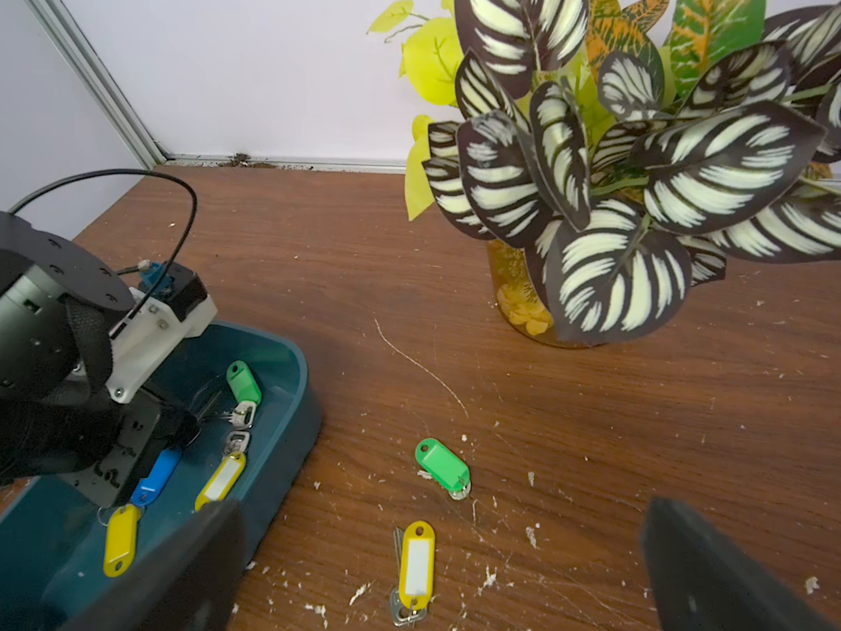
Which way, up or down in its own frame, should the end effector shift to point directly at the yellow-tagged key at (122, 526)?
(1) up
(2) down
(2) down

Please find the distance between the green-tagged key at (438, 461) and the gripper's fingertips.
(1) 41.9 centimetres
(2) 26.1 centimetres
(2) 26.1 centimetres

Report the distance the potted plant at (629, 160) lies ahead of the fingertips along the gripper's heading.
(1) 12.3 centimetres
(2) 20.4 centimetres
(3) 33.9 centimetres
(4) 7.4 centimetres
(1) 12.3 centimetres

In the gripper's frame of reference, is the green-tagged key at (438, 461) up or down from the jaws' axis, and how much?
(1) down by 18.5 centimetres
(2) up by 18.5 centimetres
(1) down by 18.5 centimetres

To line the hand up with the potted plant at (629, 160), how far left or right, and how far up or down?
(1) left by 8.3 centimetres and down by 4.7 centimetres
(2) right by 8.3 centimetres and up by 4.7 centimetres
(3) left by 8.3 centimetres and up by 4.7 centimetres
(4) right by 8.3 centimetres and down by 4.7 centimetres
(2) right by 8.3 centimetres and up by 4.7 centimetres

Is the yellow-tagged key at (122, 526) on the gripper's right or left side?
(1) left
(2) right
(1) left

